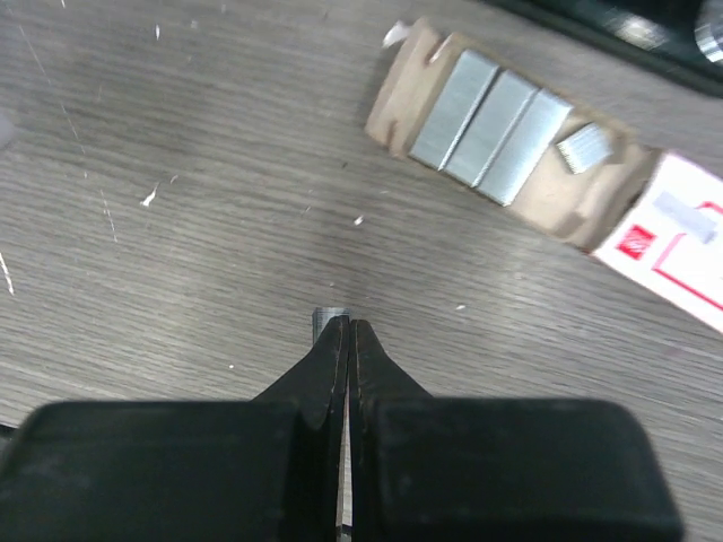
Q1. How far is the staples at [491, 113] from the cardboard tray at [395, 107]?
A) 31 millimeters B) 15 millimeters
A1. A

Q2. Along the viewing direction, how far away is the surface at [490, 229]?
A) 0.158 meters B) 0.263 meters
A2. A

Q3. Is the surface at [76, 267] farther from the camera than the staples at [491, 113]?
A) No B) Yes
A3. B

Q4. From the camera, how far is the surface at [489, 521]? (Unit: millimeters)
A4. 29 millimeters.

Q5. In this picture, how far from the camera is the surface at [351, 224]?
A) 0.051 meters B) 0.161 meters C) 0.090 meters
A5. B

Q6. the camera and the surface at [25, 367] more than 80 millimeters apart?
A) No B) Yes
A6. B

